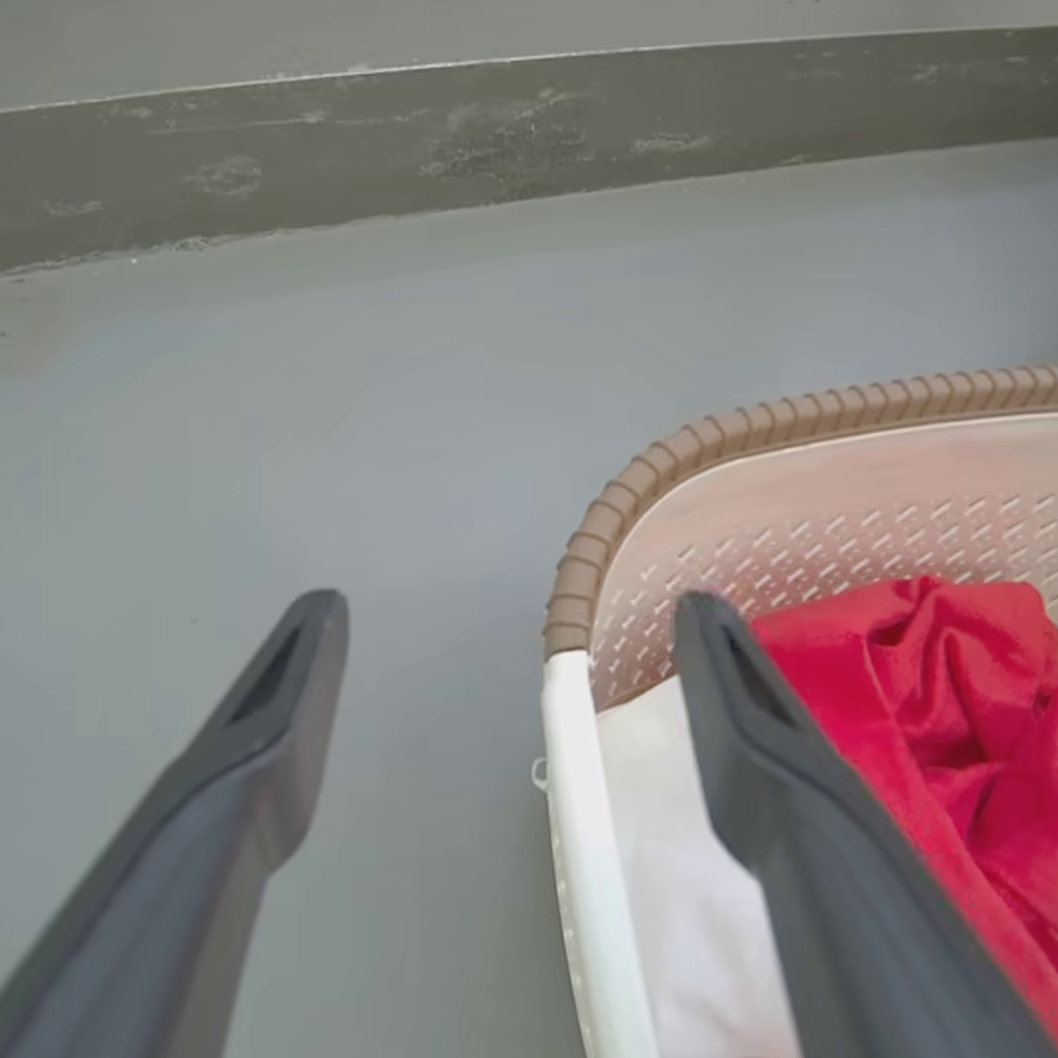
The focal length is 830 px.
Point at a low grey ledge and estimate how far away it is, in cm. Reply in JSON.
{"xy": [248, 179], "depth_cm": 36.5}
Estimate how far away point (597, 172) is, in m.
0.417
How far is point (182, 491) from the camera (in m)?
0.334
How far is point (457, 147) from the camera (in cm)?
38.2
